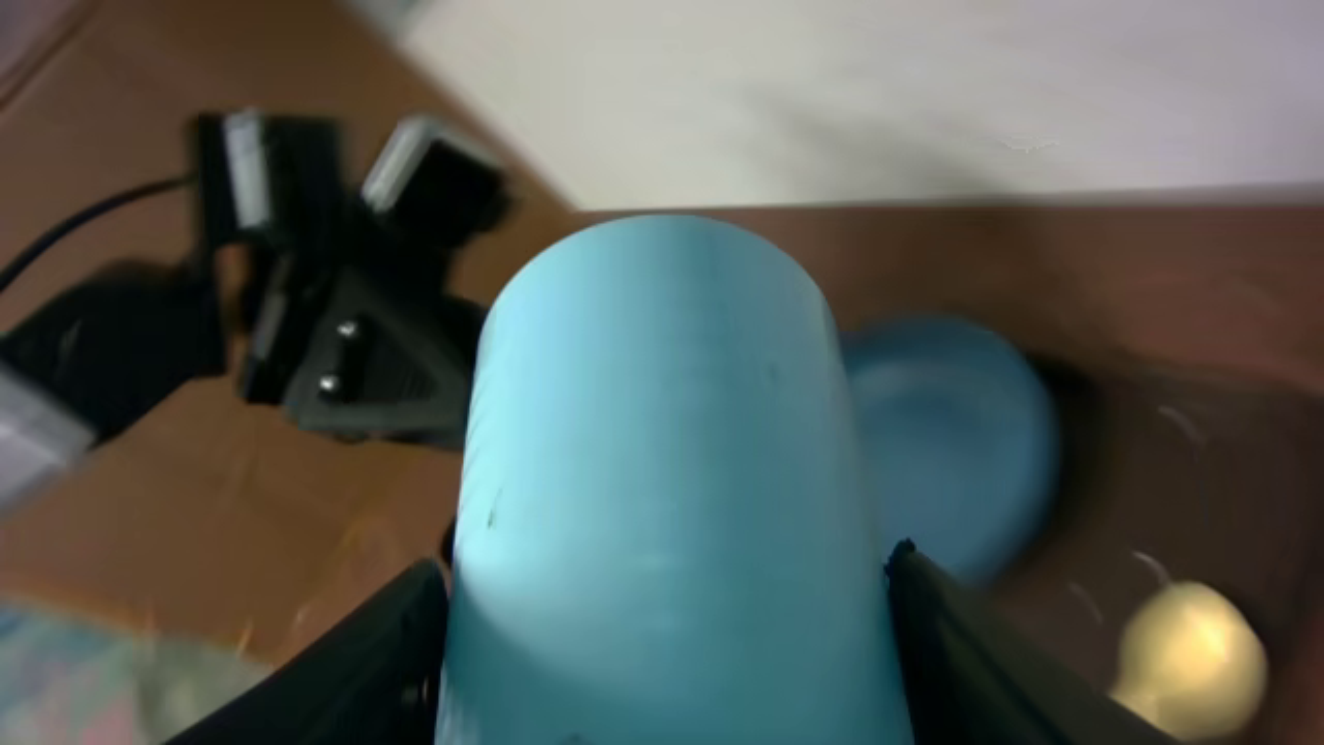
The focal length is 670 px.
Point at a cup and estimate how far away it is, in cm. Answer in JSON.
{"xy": [663, 454], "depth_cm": 8.2}
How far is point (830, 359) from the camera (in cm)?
10.4
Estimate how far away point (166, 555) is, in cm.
87.5
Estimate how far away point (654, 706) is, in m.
0.07
